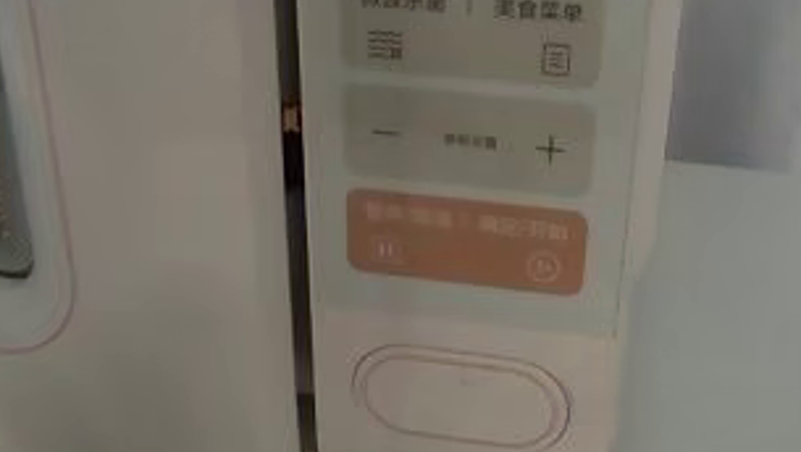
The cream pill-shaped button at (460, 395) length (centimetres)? 5.7 cm.
